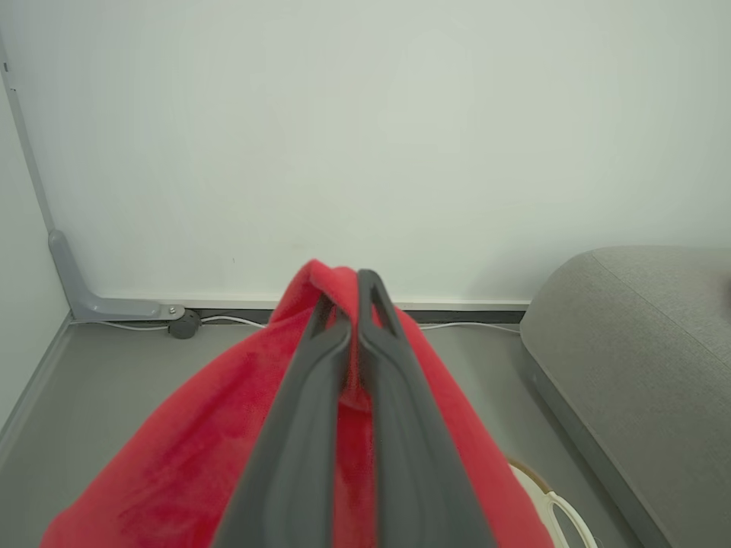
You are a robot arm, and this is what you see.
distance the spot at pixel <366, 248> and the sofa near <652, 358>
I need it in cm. ~45.5 centimeters
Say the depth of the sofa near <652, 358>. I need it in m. Roughly 0.494 meters.
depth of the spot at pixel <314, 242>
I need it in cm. Estimated at 68.0 centimeters.
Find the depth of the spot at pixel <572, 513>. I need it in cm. I'd estimate 41.7 centimeters.
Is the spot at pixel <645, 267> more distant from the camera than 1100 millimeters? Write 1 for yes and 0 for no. 0
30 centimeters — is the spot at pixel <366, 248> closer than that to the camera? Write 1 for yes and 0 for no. 0
